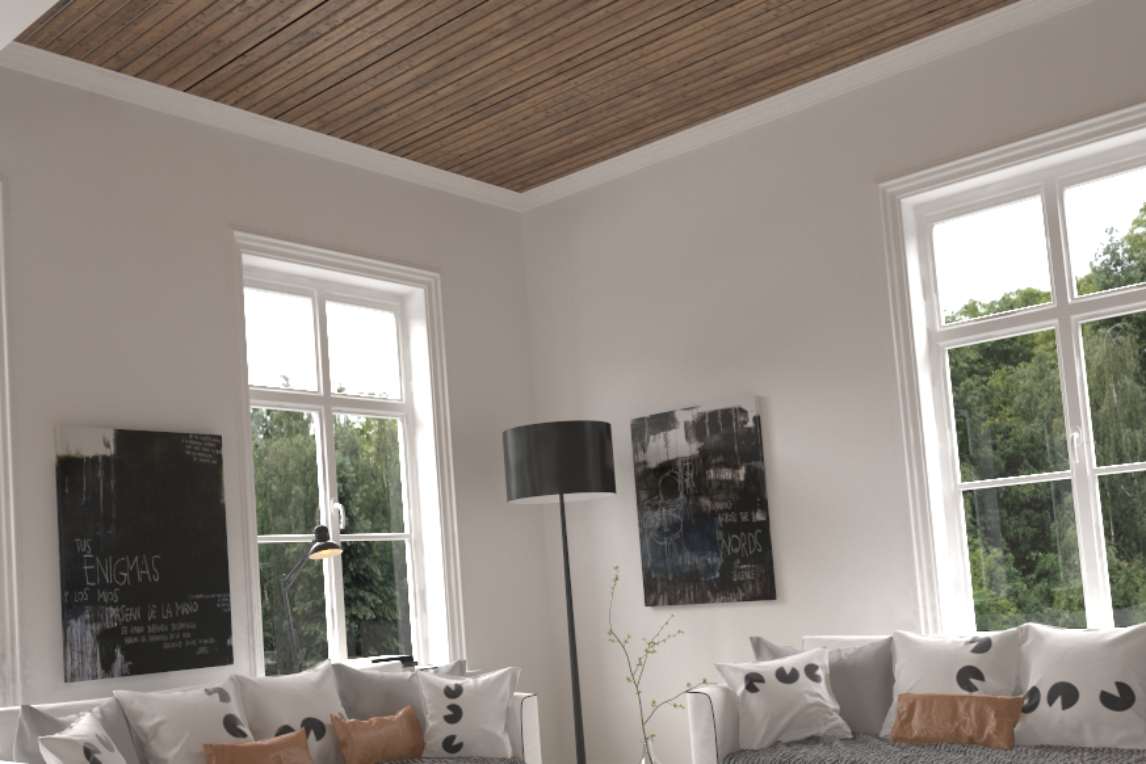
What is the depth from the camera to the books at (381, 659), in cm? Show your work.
Edge pixels: (346, 663), (416, 663)
Physical size parallel to the image plane ≈ 31.4 cm
Size in pixels = 416 - 346 = 70 px
Focal length ≈ 1160 px
Distance from the camera = focal length · physical size / size in pixels = 1160 · 31.4 / 70 = 520.3 cm
